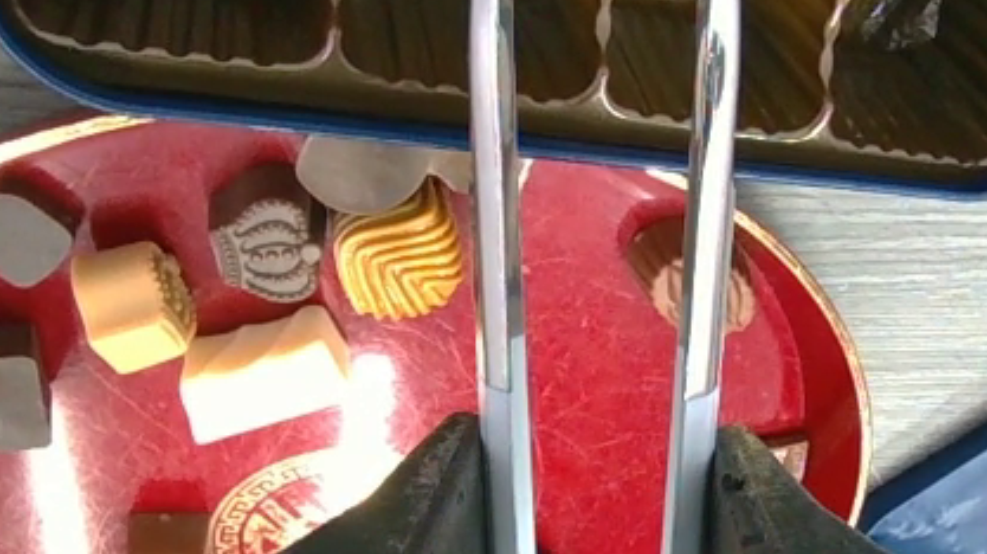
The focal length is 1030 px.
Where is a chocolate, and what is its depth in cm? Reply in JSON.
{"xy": [263, 207], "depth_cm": 20.4}
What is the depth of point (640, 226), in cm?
24.8
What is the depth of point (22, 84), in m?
0.195
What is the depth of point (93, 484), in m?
0.260
